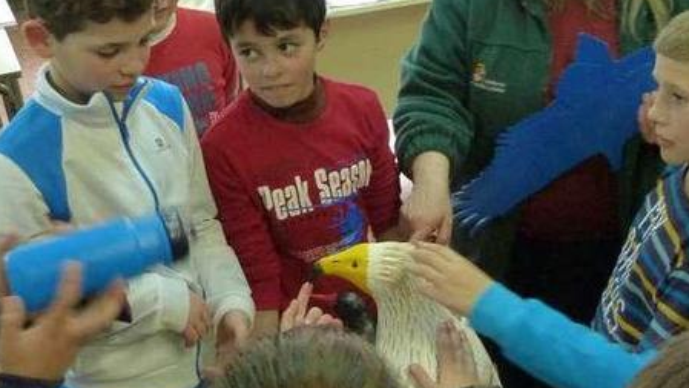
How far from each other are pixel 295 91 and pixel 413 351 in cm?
49

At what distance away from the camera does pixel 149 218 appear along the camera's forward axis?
112cm

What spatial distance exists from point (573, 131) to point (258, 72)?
22.8 inches

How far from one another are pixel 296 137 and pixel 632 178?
2.11 feet

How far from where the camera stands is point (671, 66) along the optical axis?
4.59ft

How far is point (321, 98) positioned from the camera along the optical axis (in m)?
1.65

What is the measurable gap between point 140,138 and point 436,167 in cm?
52

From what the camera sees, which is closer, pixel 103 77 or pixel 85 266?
pixel 85 266

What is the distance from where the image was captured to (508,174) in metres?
1.72

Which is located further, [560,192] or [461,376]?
[560,192]

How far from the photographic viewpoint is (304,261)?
169 centimetres

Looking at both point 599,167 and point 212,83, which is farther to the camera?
point 212,83

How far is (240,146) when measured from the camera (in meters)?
1.60

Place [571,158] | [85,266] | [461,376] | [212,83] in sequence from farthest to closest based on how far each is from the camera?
[212,83] → [571,158] → [461,376] → [85,266]

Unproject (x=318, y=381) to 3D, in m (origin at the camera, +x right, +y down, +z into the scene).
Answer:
(-0.02, 0.18, 0.90)

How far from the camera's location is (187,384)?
1.52 meters

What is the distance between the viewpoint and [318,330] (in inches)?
41.3

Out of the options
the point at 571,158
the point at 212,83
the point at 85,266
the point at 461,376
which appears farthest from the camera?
the point at 212,83

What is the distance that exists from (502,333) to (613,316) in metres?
0.34

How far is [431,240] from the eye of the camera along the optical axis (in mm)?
1608

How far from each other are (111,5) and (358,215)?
0.57 meters

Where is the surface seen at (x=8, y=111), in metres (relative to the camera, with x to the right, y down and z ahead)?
(-1.15, -0.29, 3.28)

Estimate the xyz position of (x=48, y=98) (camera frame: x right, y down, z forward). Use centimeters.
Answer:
(-43, -14, 139)
